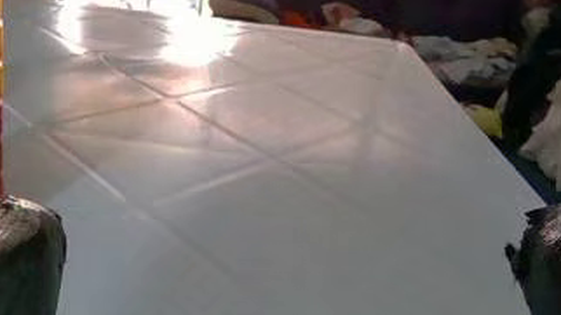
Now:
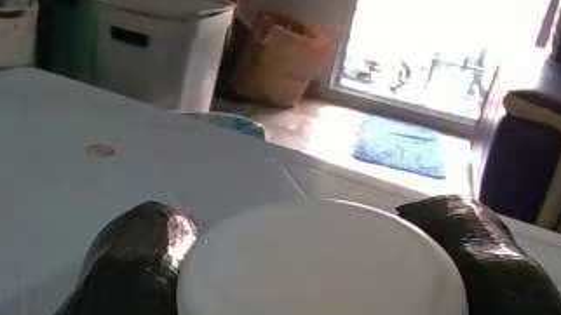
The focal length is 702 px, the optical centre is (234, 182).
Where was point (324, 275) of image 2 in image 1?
out of view
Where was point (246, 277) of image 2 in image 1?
out of view
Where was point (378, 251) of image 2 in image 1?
moved
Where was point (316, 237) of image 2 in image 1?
moved
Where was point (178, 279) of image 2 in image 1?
on the gripper
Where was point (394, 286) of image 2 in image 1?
out of view
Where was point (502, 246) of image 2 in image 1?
on the gripper
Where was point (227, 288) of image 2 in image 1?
out of view
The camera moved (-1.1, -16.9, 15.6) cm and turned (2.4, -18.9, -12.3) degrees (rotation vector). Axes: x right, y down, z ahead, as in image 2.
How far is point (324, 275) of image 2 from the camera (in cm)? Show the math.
Match in image 1: out of view, so can't triangulate
Depth by eye ≈ 6.7 cm
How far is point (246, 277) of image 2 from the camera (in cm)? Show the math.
Match in image 1: out of view, so can't triangulate
Depth by eye ≈ 6.7 cm
